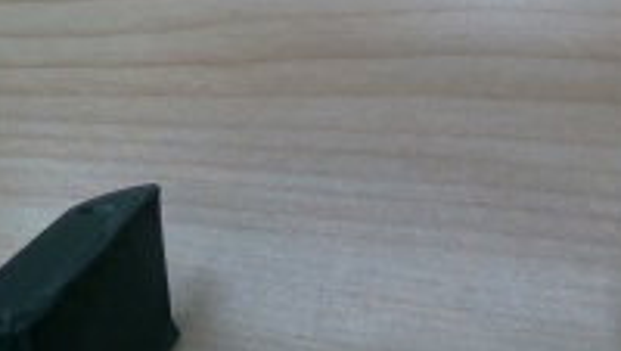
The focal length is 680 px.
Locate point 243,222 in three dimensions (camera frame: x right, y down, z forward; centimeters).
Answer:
(-1.1, 0.8, 11.4)

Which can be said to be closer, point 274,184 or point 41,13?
point 274,184

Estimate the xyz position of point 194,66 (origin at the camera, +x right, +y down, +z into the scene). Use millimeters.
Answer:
(-22, -21, 131)

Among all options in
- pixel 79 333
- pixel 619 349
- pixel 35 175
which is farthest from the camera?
pixel 35 175

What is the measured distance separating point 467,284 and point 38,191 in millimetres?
74

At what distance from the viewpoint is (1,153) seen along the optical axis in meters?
0.125

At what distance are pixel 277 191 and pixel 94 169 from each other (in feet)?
0.106

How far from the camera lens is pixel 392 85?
0.125 meters

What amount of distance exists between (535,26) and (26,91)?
0.098 meters

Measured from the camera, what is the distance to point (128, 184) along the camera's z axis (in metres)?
0.120

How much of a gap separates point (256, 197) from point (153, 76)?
1.31 inches

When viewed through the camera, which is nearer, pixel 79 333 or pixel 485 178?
pixel 79 333

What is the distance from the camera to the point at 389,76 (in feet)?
0.414

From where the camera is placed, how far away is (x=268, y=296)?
10.8 centimetres

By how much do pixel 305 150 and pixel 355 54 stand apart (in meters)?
0.023

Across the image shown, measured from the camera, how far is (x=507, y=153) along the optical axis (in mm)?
116

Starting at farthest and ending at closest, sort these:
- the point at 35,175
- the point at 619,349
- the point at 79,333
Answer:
the point at 35,175 > the point at 619,349 > the point at 79,333

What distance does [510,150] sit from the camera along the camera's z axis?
4.59 inches

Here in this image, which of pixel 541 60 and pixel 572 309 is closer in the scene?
pixel 572 309

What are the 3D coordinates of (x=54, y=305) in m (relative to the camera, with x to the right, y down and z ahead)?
(-0.024, 0.013, 0.067)

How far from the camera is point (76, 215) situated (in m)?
0.084

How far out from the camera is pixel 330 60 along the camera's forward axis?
129 mm
